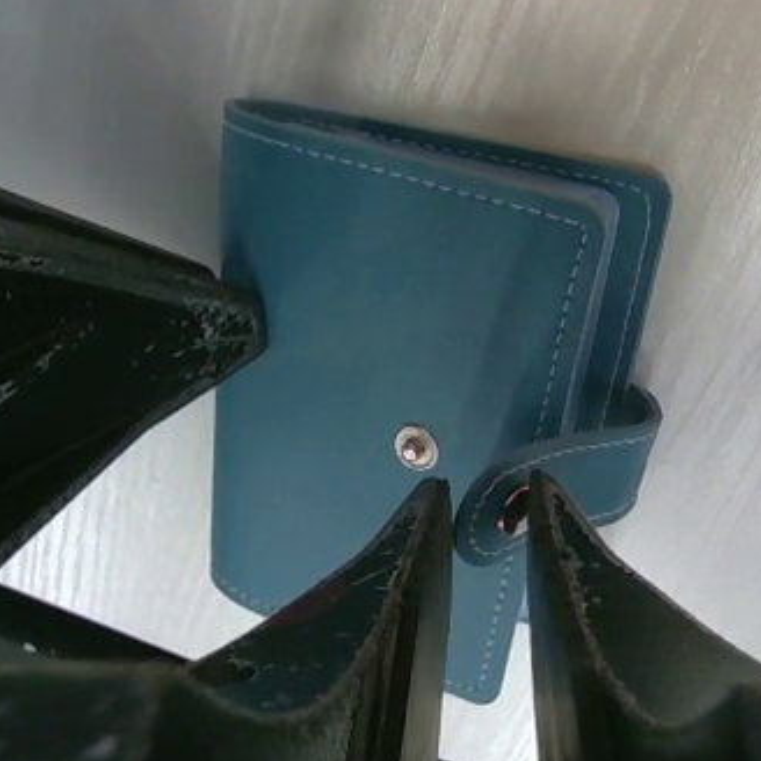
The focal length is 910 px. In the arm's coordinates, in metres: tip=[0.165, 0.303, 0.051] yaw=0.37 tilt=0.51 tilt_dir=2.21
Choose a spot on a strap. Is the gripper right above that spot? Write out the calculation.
Strap: at (597, 467)
Going straight down, the gripper lands at: (494, 481)
Offset right in the picture ~ 0.017 m
Offset up in the picture ~ -0.003 m
Picture right, in the arm's axes = (cos(yaw), sin(yaw)) = (cos(0.37), sin(0.37)) = (0.932, 0.362)
Picture up, in the arm's axes = (-sin(yaw), cos(yaw)) = (-0.362, 0.932)
Move = offset right * picture right + offset up * picture up = 0.017 * (0.932, 0.362) + (-0.003) * (-0.362, 0.932) = (0.017, 0.003) m
New position = tip + move = (0.165, 0.303) + (0.017, 0.003) = (0.182, 0.306) m
Length of the move = sqrt(0.017**2 + 0.003**2) = 0.017 m
Lined up (within 0.02 m)? 0.017 < 0.02, so yes
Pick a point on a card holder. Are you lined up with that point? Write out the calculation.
Card holder: at (453, 284)
Going straight down, the gripper lands at: (494, 481)
Offset right in the picture ~ -0.008 m
Offset up in the picture ~ 0.031 m
Picture right, in the arm's axes = (cos(yaw), sin(yaw)) = (cos(0.37), sin(0.37)) = (0.932, 0.362)
Picture up, in the arm's axes = (-sin(yaw), cos(yaw)) = (-0.362, 0.932)
Move = offset right * picture right + offset up * picture up = -0.008 * (0.932, 0.362) + 0.031 * (-0.362, 0.932) = (-0.019, 0.026) m
New position = tip + move = (0.165, 0.303) + (-0.019, 0.026) = (0.146, 0.329) m
Length of the move = sqrt((-0.019)**2 + 0.026**2) = 0.032 m
Lined up (within 0.02 m)? 0.032 >= 0.02, so no
